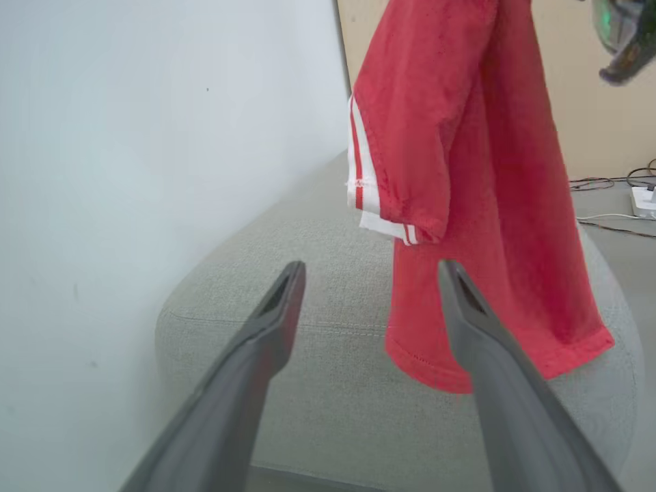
The picture puts the seat @ (314, 287) at a depth of 0.35 meters.
For the spot at (40, 115) versus the spot at (171, 190), closer to the camera is the spot at (40, 115).
By my estimate, the garment @ (478, 206) is 0.20 meters from the camera.
Seen from the camera, the spot at (104, 313) lies at a depth of 0.45 meters.
The distance of the garment @ (478, 206) from the seat @ (314, 287) is about 0.20 meters.
